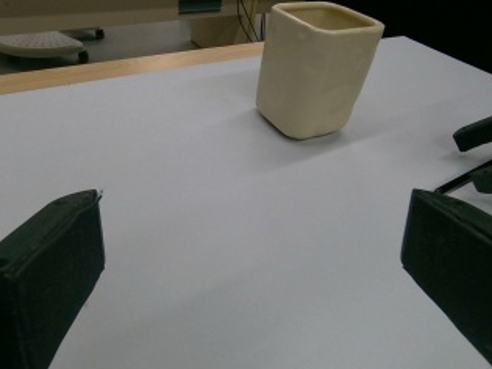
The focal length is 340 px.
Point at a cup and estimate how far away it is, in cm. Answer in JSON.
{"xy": [320, 36], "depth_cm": 26.5}
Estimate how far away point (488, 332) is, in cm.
7.1
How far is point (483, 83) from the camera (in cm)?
49.5
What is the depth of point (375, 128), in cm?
37.1
